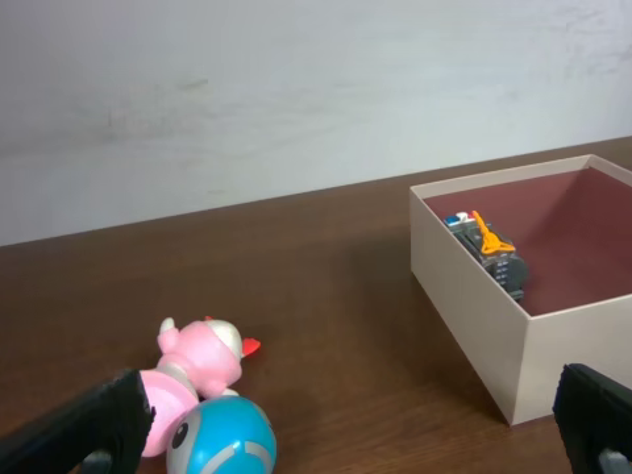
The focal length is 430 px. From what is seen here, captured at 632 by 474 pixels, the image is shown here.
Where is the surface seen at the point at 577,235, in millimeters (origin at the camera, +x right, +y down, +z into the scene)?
(268, -2, 414)

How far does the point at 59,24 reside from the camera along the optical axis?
0.509 metres

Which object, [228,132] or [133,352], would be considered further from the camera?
[228,132]

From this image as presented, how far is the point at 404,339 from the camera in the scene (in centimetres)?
34.7

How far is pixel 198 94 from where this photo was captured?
1.838 feet

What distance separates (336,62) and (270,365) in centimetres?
40.3

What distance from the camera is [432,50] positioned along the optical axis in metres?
0.573

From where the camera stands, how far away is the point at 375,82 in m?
0.582

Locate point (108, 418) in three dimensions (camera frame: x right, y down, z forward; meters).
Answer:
(-0.039, 0.034, 0.084)

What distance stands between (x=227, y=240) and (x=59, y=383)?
0.233 metres

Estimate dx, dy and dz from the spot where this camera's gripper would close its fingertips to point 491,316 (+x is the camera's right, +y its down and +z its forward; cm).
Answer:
(10.4, 1.7, 16.8)

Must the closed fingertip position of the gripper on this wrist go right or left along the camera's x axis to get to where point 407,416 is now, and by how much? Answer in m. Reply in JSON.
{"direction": "right", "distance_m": 0.054}

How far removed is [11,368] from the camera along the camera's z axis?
1.283 ft

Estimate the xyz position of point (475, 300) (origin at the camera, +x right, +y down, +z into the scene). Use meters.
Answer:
(0.109, 0.043, 0.282)

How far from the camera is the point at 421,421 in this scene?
27.9cm

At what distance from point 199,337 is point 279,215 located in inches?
11.32

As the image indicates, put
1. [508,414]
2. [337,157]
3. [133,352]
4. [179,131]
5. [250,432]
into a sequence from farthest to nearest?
[337,157] > [179,131] > [133,352] > [508,414] > [250,432]

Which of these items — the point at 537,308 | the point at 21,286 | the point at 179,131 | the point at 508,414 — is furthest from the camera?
the point at 179,131

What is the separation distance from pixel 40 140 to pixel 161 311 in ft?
0.987

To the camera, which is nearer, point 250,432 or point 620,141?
point 250,432

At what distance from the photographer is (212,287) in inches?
17.96

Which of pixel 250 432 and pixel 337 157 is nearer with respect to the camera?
pixel 250 432

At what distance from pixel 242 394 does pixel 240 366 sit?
0.020m

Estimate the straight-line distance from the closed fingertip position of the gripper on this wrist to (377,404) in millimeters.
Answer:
221

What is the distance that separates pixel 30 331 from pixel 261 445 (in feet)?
1.043

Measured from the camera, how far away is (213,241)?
0.544m

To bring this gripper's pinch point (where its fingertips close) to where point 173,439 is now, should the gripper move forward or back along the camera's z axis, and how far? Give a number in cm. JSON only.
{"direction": "forward", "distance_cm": 14.5}
